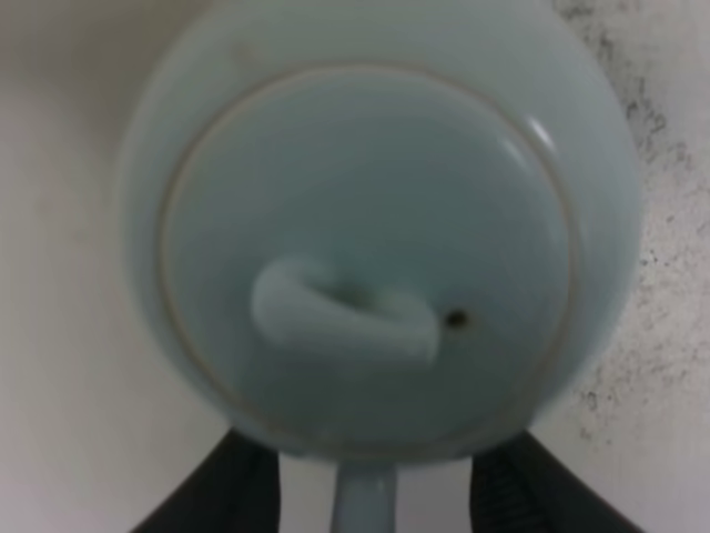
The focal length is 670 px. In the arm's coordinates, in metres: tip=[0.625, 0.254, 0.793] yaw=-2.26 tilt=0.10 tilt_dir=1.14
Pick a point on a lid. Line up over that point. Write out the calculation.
Lid: at (363, 247)
Where the gripper would land: (390, 323)
Offset right in the picture ≈ 0.001 m
Offset up in the picture ≈ 0.051 m
Picture right, in the arm's axes = (cos(yaw), sin(yaw)) = (cos(-2.26), sin(-2.26)) = (-0.636, -0.772)
Picture up, in the arm's axes = (-sin(yaw), cos(yaw)) = (0.772, -0.636)
Move = offset right × picture right + offset up × picture up = 0.001 × (-0.636, -0.772) + 0.051 × (0.772, -0.636) = (0.039, -0.033) m
Goal = tip + move = (0.625, 0.254) + (0.039, -0.033) = (0.664, 0.221) m
Distance to move = √(0.039² + (-0.033)²) = 0.051 m
Lined up before the move (within 0.02 m)? 0.051 ≥ 0.02, so no
